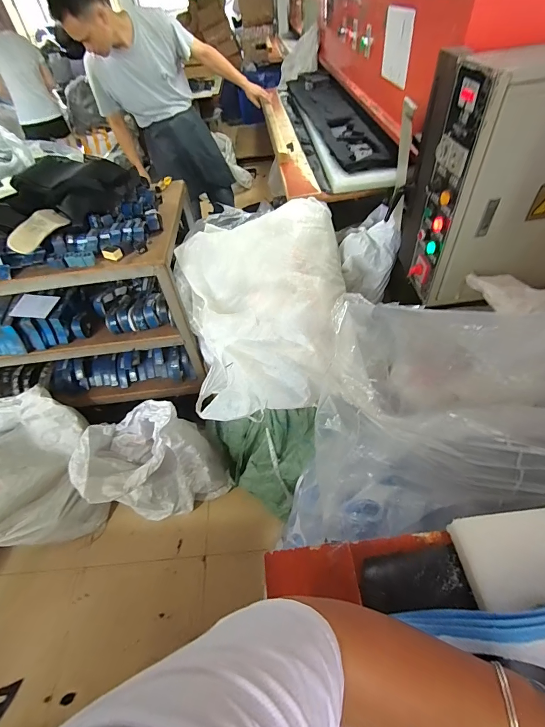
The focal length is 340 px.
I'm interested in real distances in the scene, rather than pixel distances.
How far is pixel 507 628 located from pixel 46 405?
145.1 cm

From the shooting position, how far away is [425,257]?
34.68 inches

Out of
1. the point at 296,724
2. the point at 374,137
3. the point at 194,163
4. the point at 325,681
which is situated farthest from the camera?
the point at 194,163

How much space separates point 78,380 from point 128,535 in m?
0.688

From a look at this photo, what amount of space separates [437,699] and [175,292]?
103.8 cm

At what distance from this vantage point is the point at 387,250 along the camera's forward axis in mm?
1128

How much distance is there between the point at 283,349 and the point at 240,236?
378mm

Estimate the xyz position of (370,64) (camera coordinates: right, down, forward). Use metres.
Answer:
(0.357, -1.086, 1.239)

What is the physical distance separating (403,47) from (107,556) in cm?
205.2

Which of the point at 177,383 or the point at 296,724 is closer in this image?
the point at 296,724

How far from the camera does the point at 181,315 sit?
3.702 feet

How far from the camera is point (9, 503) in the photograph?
1.227m

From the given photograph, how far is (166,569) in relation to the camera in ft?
4.482

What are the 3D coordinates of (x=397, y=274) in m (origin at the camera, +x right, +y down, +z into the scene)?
(0.447, -0.318, 1.221)

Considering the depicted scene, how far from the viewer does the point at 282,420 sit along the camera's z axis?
3.783 feet

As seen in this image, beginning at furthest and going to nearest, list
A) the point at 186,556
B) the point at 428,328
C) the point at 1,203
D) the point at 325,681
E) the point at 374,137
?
1. the point at 186,556
2. the point at 374,137
3. the point at 1,203
4. the point at 428,328
5. the point at 325,681

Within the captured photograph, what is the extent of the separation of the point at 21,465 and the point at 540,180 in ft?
5.725

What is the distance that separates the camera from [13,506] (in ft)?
4.063

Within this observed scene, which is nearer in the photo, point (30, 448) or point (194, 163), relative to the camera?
point (30, 448)

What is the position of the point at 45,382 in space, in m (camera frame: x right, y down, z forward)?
(-0.957, 0.080, 1.437)

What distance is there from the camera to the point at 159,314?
1.190 m

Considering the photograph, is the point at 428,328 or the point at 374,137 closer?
the point at 428,328

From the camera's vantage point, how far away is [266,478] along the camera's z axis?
1.234 m
